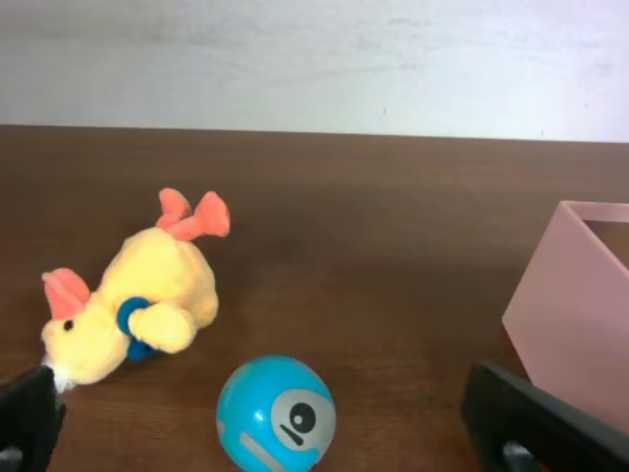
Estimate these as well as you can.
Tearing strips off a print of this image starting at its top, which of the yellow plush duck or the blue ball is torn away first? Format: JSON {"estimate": "the yellow plush duck"}
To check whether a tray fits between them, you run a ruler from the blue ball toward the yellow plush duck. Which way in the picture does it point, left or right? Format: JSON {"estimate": "left"}
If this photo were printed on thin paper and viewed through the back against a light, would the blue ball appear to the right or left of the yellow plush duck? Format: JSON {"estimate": "left"}
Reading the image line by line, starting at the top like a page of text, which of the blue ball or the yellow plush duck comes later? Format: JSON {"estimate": "the blue ball"}
